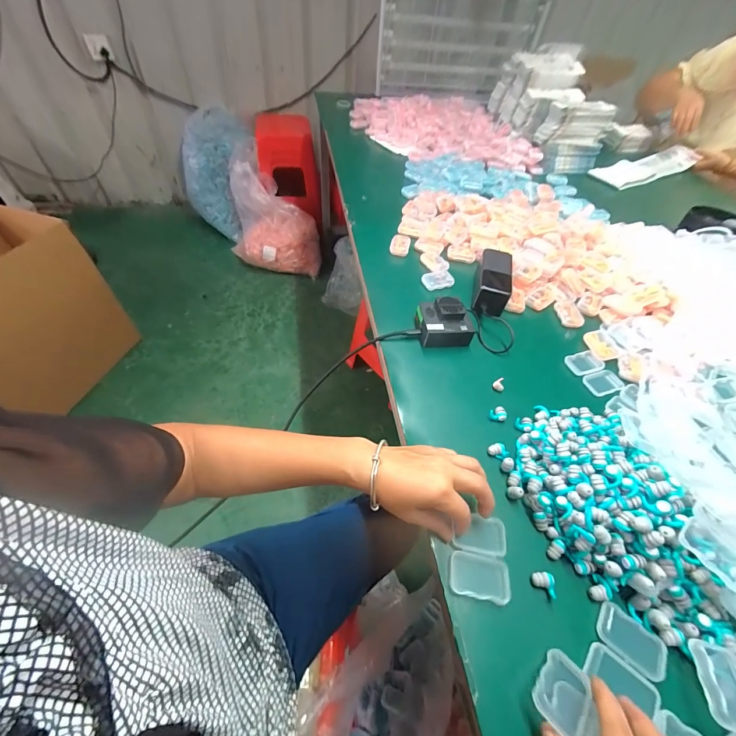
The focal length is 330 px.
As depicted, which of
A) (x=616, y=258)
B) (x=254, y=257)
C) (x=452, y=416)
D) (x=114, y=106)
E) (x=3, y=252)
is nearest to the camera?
(x=452, y=416)

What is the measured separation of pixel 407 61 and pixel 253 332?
126.6 cm

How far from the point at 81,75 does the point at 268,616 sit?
2757 mm

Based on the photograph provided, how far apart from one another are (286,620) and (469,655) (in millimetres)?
285

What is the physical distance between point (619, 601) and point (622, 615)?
1.2 centimetres

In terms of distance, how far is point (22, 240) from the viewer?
3.751 ft

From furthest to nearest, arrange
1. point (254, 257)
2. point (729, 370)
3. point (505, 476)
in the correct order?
point (254, 257) → point (729, 370) → point (505, 476)

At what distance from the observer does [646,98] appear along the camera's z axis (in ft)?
3.621

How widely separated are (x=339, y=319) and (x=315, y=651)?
4.333ft

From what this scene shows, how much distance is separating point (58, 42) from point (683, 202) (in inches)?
116.47

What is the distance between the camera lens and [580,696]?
272 mm

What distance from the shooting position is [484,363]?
1.683 feet

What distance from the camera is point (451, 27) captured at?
1106 millimetres

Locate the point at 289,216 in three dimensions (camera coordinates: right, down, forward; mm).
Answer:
(-405, -778, 1708)

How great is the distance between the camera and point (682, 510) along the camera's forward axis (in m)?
0.325

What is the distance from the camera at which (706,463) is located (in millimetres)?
373

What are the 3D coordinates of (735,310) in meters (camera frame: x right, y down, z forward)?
(0.661, -0.104, 0.598)

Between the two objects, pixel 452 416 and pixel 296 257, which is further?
pixel 296 257

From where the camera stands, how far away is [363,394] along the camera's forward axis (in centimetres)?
131.1

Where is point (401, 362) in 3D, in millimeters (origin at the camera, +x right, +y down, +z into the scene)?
(49, -8, 492)

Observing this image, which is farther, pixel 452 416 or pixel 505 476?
pixel 452 416

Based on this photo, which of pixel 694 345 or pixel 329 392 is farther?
pixel 329 392

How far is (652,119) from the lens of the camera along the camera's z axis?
158.3 cm
